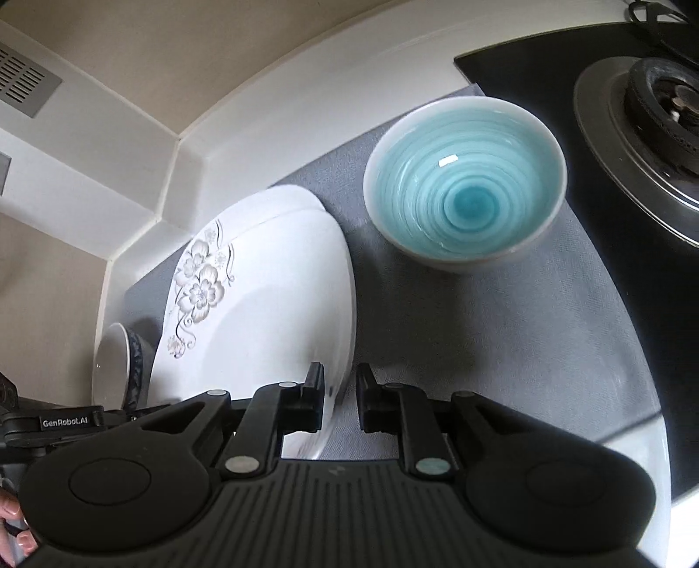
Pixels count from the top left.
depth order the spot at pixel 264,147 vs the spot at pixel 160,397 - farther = the spot at pixel 264,147
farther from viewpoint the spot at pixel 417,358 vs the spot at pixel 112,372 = the spot at pixel 112,372
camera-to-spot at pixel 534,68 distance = 20cm
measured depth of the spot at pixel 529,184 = 18cm
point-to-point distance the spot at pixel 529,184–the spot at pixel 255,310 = 22cm
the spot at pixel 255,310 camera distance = 24cm
